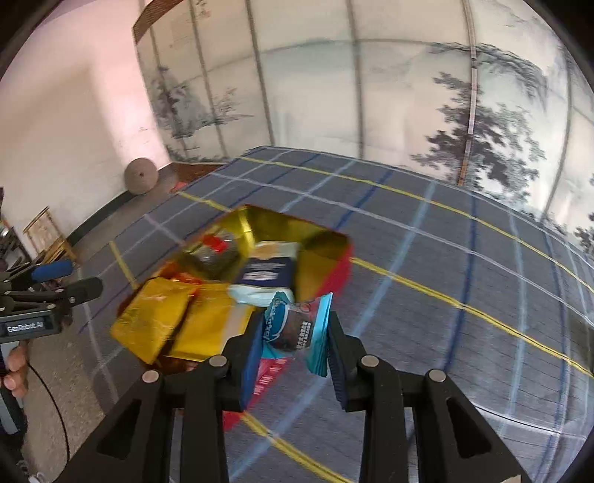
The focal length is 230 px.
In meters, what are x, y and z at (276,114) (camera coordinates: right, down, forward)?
(-0.088, -0.752, 1.031)

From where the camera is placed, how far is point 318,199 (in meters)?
0.400

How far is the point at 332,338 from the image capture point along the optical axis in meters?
0.092

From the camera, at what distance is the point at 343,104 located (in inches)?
33.28

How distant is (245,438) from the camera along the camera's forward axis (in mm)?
146

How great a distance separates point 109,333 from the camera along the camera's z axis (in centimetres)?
23.1

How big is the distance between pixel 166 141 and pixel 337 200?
2123mm

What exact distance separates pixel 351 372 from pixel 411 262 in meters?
0.242

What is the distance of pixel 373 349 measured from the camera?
0.642 feet

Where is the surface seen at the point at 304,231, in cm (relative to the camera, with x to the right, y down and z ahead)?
(1.4, -3.2, 28.1)

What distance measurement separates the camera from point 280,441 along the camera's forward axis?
14.4 centimetres

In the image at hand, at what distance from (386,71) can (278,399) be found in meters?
1.052

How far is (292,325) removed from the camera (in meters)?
0.103

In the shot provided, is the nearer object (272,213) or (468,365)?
(468,365)

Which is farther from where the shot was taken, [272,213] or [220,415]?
[272,213]

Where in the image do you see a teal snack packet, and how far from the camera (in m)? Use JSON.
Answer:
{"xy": [297, 327], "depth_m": 0.103}

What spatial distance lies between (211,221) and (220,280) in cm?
15.2

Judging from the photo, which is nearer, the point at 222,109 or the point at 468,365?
the point at 468,365
